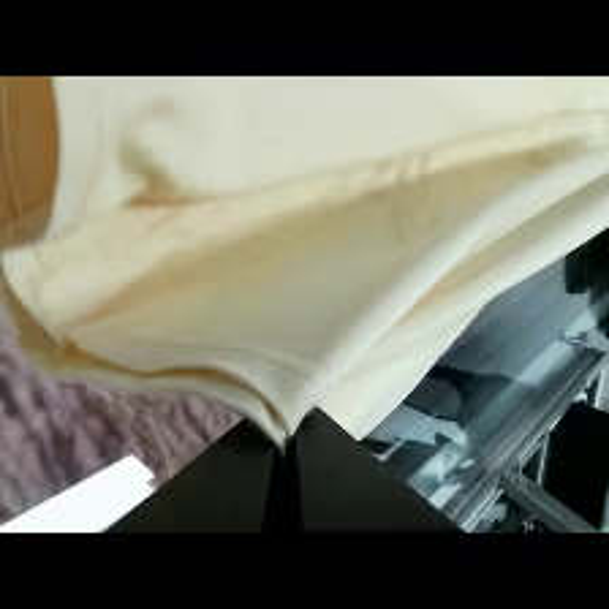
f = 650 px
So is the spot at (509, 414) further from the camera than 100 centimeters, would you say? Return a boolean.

False

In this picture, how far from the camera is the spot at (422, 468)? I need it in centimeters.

It's 55.7 centimeters away.

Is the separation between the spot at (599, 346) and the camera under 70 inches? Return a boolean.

True

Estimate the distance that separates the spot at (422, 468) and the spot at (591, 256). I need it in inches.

About 15.7 inches apart.

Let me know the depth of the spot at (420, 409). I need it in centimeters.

The depth is 55.5 centimeters.

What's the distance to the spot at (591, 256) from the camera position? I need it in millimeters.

Roughly 788 millimeters from the viewpoint.

